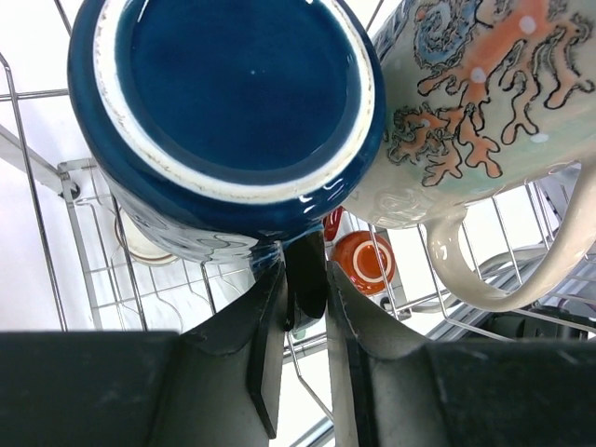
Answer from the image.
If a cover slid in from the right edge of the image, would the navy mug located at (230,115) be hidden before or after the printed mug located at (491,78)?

after

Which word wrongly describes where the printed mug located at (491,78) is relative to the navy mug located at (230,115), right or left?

left

